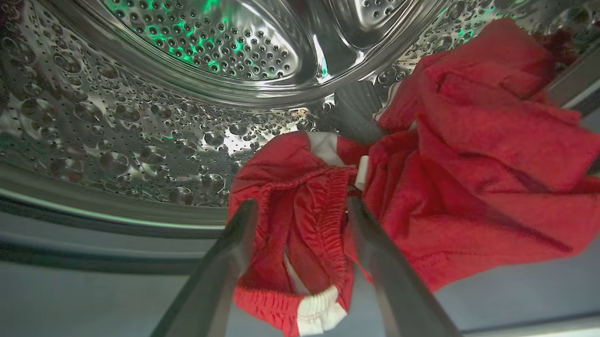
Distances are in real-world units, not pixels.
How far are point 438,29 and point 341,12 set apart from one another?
127 mm

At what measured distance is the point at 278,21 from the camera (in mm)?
281

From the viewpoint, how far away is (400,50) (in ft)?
0.99

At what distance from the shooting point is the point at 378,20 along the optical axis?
0.941 feet

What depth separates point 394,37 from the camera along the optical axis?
29.6 centimetres

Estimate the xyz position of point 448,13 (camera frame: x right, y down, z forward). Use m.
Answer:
(0.181, -0.204, 0.269)

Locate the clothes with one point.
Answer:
(422, 187)

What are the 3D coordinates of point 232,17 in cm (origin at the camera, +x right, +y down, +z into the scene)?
(-8.3, -19.7, 27.1)

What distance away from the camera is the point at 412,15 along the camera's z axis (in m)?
0.28

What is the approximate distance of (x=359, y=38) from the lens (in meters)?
0.30

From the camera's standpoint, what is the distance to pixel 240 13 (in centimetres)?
26.9

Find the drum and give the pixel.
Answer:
(116, 121)

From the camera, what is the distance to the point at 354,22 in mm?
287
